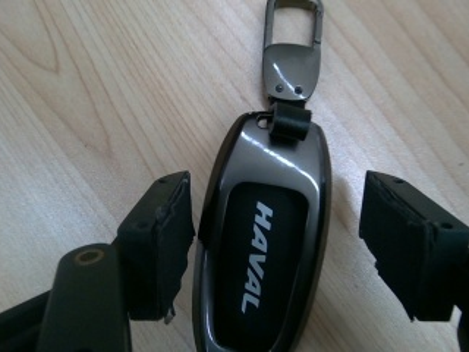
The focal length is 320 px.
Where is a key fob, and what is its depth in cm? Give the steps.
Position in the image: (264, 217)
Opposite edges: (199, 227), (324, 244)
Span in the image = sqrt((324 - 199)^2 + (244 - 227)^2) = 126 px
Real span: about 3.8 cm
Depth = focal length * real span / span in the image = 320 * 3.8 / 126 = 9.7 cm
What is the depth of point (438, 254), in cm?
6.7
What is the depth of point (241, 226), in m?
0.100
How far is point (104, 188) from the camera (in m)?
0.120
